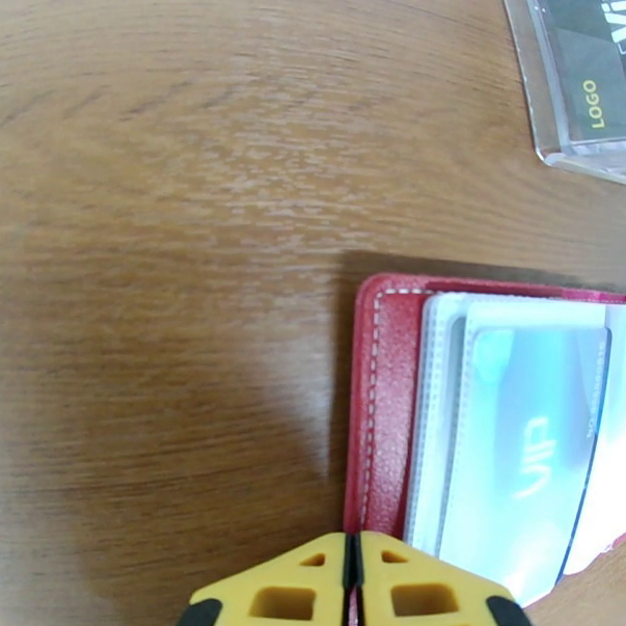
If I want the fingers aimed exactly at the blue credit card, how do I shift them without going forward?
Translate 38 mm to the right and 28 mm up.
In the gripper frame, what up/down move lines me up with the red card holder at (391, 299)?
The up/down offset of the red card holder at (391, 299) from the tool axis, in the tool frame, is 50 mm up.
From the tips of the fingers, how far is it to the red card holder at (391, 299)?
Roughly 54 mm.
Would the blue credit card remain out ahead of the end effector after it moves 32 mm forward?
no
